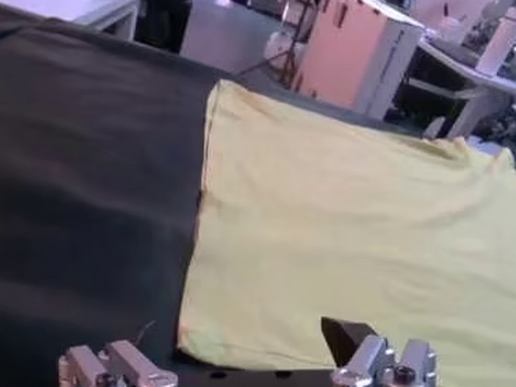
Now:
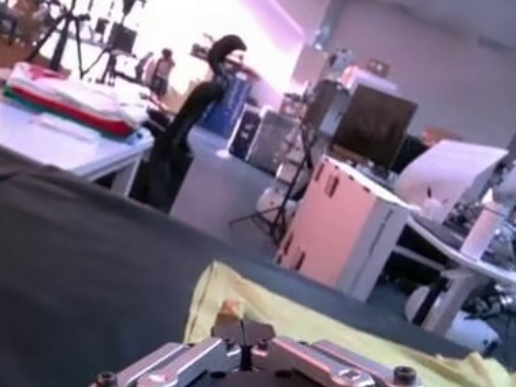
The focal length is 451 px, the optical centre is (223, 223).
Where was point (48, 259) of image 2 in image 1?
[73, 97]
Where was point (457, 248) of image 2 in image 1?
[473, 66]
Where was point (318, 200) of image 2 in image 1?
[326, 32]
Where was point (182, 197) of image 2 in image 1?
[186, 51]
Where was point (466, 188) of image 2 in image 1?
[488, 2]
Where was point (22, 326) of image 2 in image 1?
[66, 148]
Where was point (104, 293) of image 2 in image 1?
[129, 121]
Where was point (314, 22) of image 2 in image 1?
out of view
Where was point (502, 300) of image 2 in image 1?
out of view
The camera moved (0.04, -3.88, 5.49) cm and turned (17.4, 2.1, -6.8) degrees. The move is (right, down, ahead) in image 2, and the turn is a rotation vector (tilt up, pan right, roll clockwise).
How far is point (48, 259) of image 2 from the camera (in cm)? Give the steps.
In image 1: (73, 97)
Lens distortion: small
Corrected for the turn = (73, 97) rotated by (-17.4, -2.1, 6.8) degrees = (69, 219)
Disparity in y = 219 - 259 = -40 px
Pixels from centre = 219 - 223 = -4 px
Depth = (focal length × move down - pixels from centre × move ahead) / disparity = (451 × (-3.88) - (-4) × 5.49) / (-40) = (-1749.88 - (-21.96)) / (-40) = -1727.92 / (-40) = 43.2 cm
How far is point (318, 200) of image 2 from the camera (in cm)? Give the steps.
In image 1: (326, 32)
Lens distortion: small
Corrected for the turn = (326, 32) rotated by (-17.4, -2.1, 6.8) degrees = (314, 191)
Disparity in y = 191 - 200 = -9 px, too small to triangulate
Estimated depth ≈ 171.4 cm
